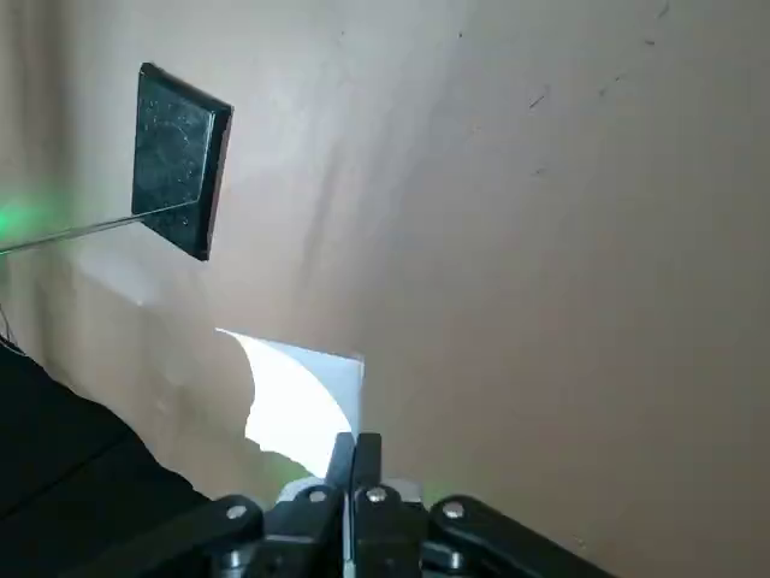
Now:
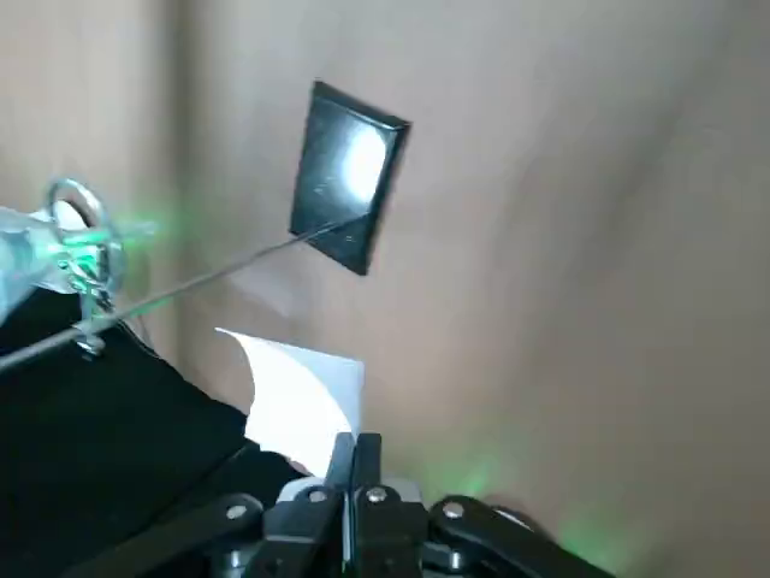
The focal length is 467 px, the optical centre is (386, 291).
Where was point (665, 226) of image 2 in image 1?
[448, 206]
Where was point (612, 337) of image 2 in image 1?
[418, 315]
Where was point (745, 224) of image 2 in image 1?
[508, 203]
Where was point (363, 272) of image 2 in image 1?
[204, 258]
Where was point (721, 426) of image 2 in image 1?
[512, 397]
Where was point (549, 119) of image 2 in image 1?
[346, 104]
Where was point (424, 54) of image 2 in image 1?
[237, 39]
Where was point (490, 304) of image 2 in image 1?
[315, 285]
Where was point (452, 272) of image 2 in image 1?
[281, 255]
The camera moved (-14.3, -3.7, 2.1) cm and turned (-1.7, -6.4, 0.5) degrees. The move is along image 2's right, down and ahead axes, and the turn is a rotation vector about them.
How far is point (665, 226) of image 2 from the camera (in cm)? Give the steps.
Same point in image 1: (448, 206)
Lens distortion: small
With the camera's turn undone = (448, 206) rotated by (1.7, 6.4, -0.5) degrees = (502, 189)
Disparity in x = 502 - 665 = -163 px
Pixels from centre = 502 - 386 = 116 px
Depth = (focal length * move right - pixels from centre * move ahead) / disparity = (467 * (-14.3) - 116 * 2.1) / (-163) = (-6678.1 - 243.6) / (-163) = -6921.7 / (-163) = 42.5 cm
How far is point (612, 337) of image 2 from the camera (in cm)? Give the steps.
Same point in image 1: (418, 315)
Lens distortion: small
With the camera's turn undone = (418, 315) rotated by (1.7, 6.4, -0.5) degrees = (471, 301)
Disparity in x = 471 - 612 = -141 px
Pixels from centre = 471 - 386 = 85 px
Depth = (focal length * move right - pixels from centre * move ahead) / disparity = (467 * (-14.3) - 85 * 2.1) / (-141) = (-6678.1 - 178.5) / (-141) = -6856.6 / (-141) = 48.6 cm
